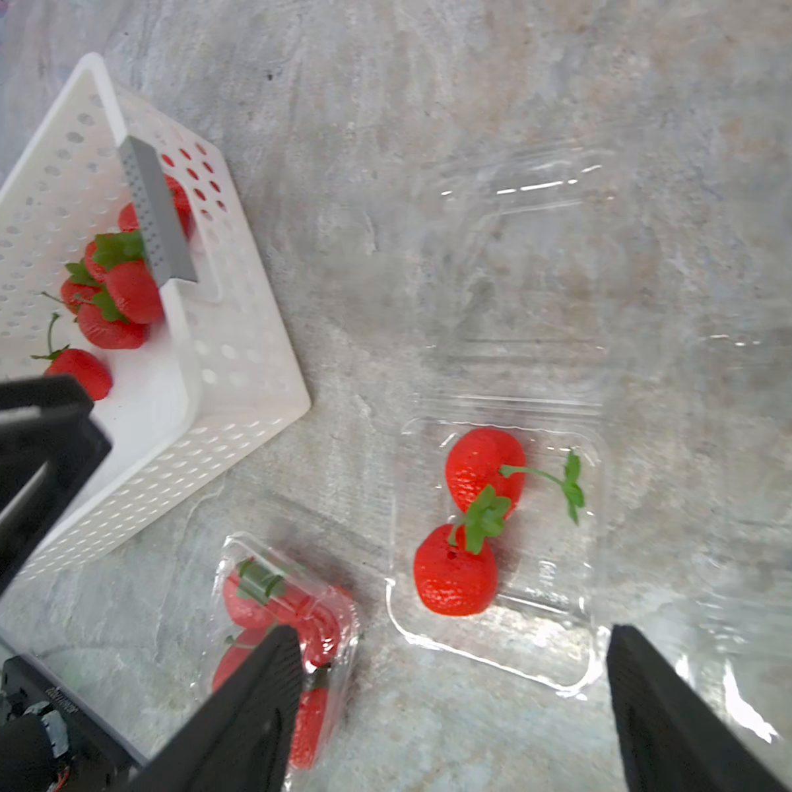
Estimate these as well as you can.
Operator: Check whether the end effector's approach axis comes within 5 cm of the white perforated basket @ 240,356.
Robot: nope
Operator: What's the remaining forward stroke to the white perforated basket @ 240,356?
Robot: approx. 6.2 in
